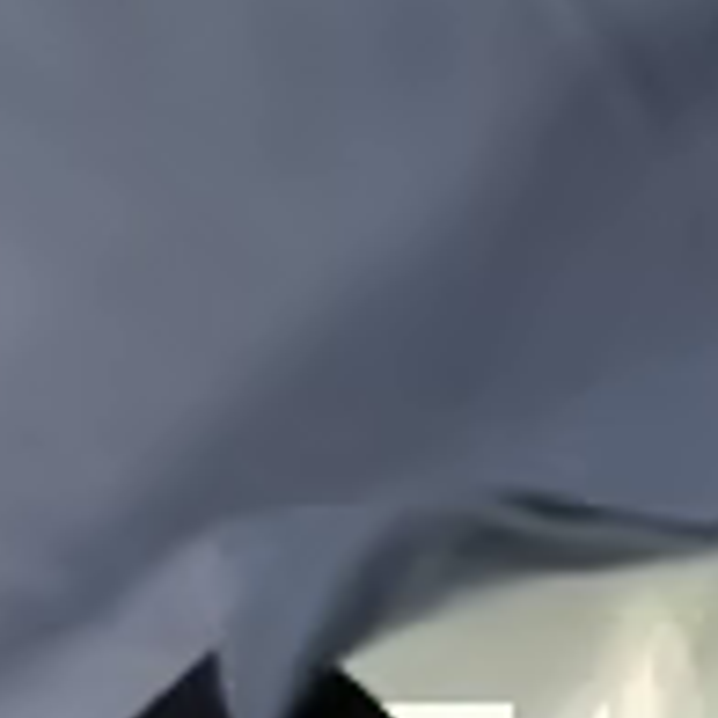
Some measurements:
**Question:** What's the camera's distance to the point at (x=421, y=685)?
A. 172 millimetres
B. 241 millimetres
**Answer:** B

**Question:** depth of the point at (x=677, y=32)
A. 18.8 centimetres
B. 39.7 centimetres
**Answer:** A

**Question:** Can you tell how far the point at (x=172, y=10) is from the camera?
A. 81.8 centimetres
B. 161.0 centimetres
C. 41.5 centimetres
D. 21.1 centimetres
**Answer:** D

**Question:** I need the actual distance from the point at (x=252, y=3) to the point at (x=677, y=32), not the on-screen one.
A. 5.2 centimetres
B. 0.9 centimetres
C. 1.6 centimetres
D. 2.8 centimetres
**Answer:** A

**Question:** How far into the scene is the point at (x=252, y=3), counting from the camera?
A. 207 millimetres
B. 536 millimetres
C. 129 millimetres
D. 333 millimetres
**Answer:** A

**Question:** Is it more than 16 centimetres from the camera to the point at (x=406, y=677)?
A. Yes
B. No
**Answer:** A

